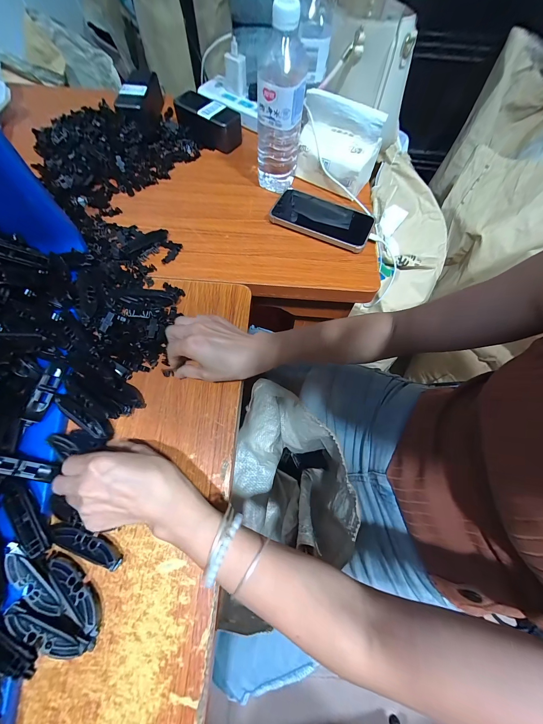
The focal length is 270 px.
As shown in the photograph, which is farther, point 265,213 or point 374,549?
point 265,213

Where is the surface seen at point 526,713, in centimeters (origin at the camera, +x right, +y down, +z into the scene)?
(14.2, 19.6, 15.0)

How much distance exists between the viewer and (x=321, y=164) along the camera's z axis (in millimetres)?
460

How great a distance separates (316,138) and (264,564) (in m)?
0.595

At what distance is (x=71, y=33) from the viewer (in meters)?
0.680

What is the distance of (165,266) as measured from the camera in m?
0.418

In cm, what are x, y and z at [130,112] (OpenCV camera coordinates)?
(-25.9, -46.0, 49.7)

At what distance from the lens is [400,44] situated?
1.309 feet

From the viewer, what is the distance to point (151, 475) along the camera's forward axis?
0.250 metres

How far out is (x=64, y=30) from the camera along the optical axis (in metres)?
0.674

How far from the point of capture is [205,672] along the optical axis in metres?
0.248

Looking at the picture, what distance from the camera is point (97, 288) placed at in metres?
0.360

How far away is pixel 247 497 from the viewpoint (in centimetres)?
50.1

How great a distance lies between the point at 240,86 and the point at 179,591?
0.812 m

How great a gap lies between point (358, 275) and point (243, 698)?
0.644 meters

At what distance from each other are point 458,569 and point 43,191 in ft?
2.111

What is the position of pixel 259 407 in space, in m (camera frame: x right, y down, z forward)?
(-0.022, 0.084, 0.504)

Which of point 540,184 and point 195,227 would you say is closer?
point 195,227

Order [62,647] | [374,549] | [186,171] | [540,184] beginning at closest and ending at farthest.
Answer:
1. [62,647]
2. [374,549]
3. [186,171]
4. [540,184]

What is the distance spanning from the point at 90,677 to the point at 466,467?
0.416 m

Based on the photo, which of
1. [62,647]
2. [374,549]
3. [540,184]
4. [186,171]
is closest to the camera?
[62,647]

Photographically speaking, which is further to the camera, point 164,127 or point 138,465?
point 164,127

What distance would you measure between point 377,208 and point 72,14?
4.930 ft
